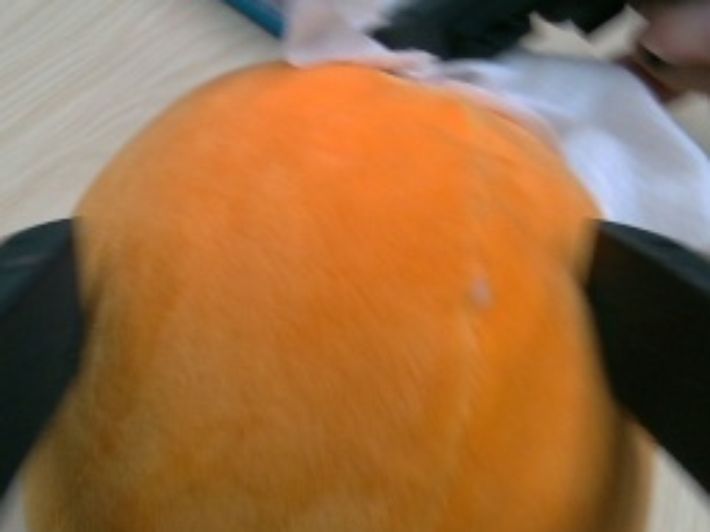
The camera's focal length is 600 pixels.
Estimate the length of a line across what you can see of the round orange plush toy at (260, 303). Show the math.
Physical size ≈ 7.2 cm
Opposite edges: (87, 303), (583, 303)
Apparent size = 583 − 87 = 496 px
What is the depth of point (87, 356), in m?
0.084
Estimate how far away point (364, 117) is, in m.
0.098
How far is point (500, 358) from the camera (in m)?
0.078
